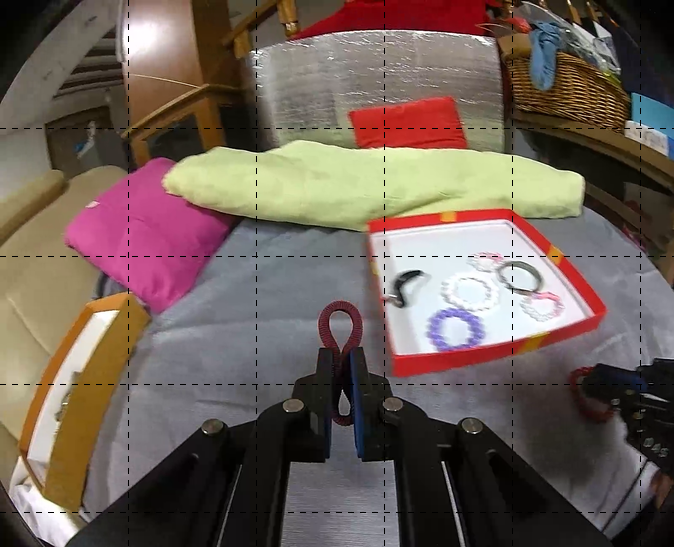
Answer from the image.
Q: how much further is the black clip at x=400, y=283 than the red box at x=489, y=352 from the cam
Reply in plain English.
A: Close to 10.3 centimetres.
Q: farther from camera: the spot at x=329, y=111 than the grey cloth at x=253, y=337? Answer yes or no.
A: Yes.
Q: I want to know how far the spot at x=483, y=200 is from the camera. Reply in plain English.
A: The camera is 39.5 centimetres from the spot at x=483, y=200.
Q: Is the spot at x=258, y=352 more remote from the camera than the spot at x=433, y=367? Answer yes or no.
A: Yes.
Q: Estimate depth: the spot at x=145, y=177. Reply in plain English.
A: Depth: 44.1 centimetres.
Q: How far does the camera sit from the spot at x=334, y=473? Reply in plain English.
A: Around 15.6 centimetres.
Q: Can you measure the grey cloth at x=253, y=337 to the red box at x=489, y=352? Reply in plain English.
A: ~24.4 centimetres
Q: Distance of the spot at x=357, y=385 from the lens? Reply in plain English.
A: 9.0 centimetres from the camera.
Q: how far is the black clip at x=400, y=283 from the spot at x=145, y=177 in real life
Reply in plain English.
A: About 60.1 centimetres apart.
